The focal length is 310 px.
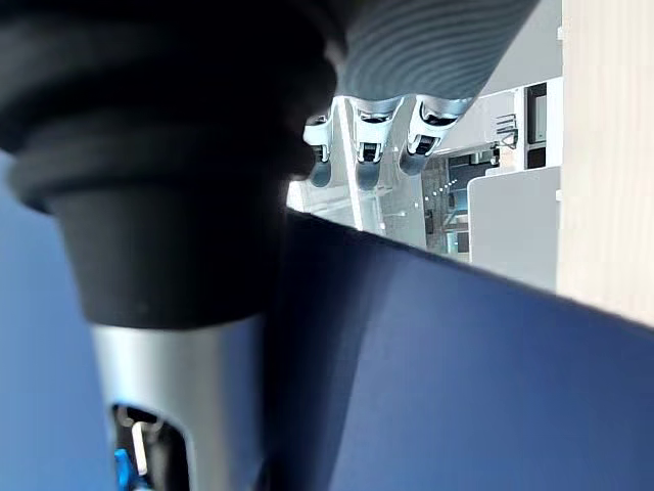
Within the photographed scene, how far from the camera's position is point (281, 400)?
0.250 ft

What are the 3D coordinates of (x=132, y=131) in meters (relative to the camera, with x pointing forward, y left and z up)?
(0.046, 0.028, 0.019)

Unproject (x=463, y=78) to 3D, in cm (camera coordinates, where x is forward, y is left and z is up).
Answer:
(8.6, -4.0, 5.1)

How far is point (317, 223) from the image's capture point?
0.07m

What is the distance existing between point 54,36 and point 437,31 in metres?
0.07

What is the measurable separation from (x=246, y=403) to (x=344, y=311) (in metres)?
0.03

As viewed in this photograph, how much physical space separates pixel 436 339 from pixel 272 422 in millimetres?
45

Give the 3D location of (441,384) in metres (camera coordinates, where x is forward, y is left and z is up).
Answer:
(0.061, -0.024, -0.025)

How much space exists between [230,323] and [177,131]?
36 mm

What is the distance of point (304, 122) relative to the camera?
0.06 metres

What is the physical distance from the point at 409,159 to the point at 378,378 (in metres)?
0.15

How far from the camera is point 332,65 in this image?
0.06 meters

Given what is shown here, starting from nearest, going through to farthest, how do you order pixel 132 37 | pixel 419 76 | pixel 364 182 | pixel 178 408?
pixel 132 37, pixel 178 408, pixel 419 76, pixel 364 182

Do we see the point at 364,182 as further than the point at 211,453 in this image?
Yes

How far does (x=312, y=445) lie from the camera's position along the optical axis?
73mm

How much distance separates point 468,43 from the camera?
74 millimetres

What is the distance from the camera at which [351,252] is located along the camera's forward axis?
0.07m

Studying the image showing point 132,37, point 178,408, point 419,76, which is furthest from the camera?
point 419,76

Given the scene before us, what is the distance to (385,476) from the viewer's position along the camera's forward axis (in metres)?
0.07

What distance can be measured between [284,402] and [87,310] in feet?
0.16

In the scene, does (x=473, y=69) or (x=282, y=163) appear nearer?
(x=282, y=163)

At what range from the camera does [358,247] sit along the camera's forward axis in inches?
2.68

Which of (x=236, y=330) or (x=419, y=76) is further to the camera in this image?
(x=419, y=76)
